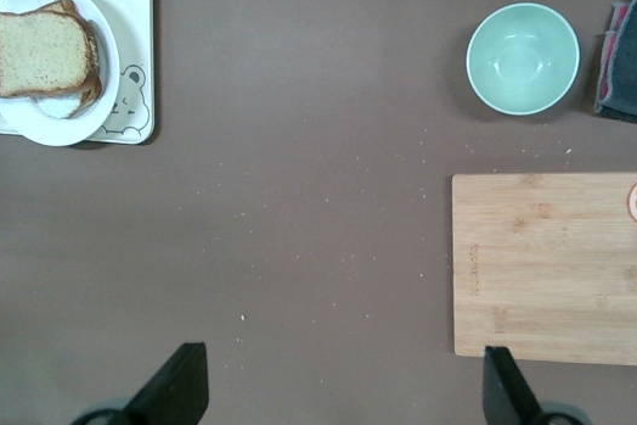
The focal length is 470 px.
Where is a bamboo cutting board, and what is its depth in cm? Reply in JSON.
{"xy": [552, 251], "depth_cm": 57.3}
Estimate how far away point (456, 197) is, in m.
0.590
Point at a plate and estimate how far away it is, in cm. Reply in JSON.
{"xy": [46, 129], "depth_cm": 69.0}
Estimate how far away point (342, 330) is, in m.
0.659
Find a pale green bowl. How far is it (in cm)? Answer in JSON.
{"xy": [522, 50], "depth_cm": 54.7}
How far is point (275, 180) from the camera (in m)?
0.648
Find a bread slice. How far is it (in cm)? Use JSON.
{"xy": [44, 46], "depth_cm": 64.0}
